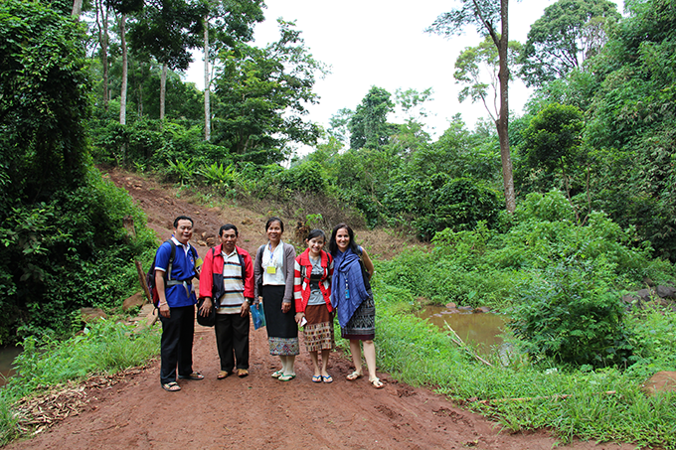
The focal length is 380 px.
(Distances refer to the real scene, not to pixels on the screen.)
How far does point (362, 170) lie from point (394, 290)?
9020 mm

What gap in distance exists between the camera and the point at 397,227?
49.7 ft

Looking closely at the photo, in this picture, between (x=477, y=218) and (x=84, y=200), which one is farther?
(x=477, y=218)

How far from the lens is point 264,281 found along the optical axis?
3943mm

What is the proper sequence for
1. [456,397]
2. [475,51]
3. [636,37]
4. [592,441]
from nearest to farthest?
[592,441], [456,397], [636,37], [475,51]

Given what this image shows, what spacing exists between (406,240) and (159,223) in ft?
27.7

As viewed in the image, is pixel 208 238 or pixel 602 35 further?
pixel 602 35

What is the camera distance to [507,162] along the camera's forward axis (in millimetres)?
13891

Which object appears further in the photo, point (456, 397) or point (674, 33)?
point (674, 33)

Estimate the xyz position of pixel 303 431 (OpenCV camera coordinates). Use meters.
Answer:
(-0.27, 1.65, 2.99)

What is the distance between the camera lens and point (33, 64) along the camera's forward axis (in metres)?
6.81

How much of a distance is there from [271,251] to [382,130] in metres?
28.2

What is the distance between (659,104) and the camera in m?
11.9

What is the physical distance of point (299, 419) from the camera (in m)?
3.16

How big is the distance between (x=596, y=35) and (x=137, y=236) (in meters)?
30.9

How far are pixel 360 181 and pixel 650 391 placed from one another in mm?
14592

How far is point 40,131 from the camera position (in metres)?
7.27

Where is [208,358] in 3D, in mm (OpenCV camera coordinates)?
(-1658, 1703, 4801)

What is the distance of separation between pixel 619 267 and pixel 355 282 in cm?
822

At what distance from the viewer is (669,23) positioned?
1282 cm

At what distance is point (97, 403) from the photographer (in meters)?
3.61

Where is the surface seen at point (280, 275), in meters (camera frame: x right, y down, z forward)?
(-0.60, 0.53, 3.93)

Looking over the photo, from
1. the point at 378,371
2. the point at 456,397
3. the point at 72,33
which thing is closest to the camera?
the point at 456,397
